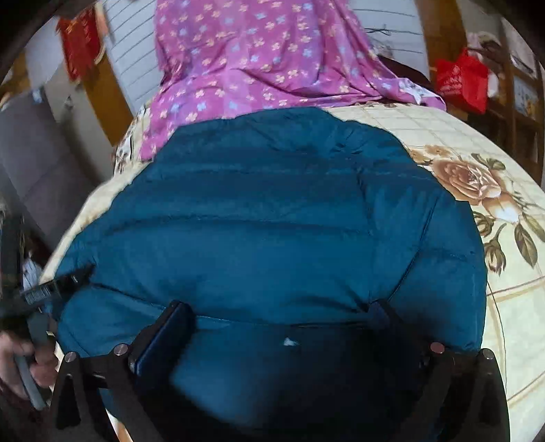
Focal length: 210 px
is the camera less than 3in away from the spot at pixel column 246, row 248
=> Nope
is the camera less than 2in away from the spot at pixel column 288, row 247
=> Nope
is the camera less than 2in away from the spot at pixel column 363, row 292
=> Nope
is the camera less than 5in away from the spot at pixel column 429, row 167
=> Nope
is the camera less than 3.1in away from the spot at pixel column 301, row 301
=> Nope
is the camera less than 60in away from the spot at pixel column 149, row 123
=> Yep
